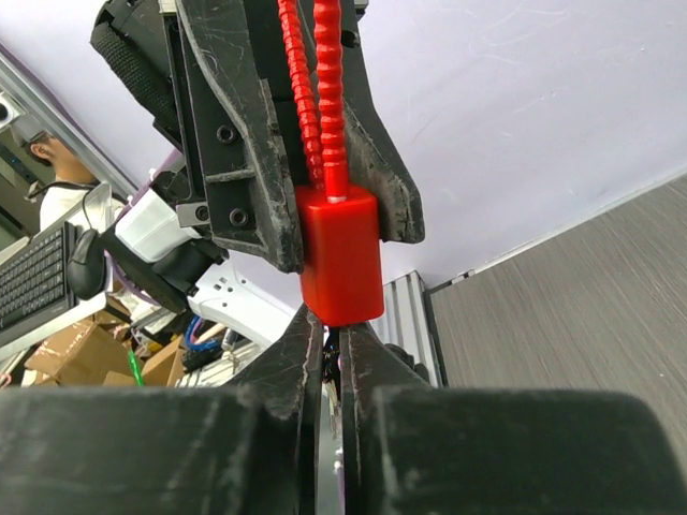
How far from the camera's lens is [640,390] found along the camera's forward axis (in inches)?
17.97

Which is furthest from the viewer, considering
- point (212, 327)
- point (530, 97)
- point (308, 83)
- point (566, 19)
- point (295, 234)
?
point (212, 327)

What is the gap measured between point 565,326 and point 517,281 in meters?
0.113

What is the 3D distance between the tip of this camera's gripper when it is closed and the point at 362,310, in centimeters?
3.8

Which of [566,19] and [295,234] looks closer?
[295,234]

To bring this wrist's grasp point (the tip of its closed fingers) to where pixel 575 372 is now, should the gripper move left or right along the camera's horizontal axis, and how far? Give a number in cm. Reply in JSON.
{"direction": "right", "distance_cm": 26.0}

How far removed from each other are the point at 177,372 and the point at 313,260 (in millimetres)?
1048

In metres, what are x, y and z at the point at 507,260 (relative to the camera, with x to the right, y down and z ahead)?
(0.249, 0.004, 0.706)

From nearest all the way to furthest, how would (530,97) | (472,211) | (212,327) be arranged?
(530,97) → (472,211) → (212,327)

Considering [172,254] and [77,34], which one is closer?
[172,254]

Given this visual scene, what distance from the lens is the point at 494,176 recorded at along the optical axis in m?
0.713

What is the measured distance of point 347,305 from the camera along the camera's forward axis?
0.112 m

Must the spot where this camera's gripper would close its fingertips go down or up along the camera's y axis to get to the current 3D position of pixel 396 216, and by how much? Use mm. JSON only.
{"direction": "up", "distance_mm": 27}

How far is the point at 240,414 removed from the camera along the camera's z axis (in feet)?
0.118

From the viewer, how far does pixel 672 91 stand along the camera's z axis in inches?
25.08

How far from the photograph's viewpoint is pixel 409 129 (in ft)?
2.215

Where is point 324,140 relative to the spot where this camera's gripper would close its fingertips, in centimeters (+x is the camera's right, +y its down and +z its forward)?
(-0.1, -4.4, -4.3)

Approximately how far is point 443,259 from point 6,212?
4.466 metres

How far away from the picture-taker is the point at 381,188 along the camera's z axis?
112mm

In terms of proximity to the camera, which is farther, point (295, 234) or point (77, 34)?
point (77, 34)

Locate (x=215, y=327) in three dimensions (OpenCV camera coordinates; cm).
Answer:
(-28.5, 15.6, 103.0)

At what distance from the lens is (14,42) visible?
0.610 meters

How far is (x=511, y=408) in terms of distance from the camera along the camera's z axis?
33 mm

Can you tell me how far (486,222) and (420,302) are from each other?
17.0 cm

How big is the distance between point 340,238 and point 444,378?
550 millimetres

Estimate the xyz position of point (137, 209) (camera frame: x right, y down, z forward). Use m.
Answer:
(-0.195, -0.045, 0.439)

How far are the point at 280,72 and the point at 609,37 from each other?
612 millimetres
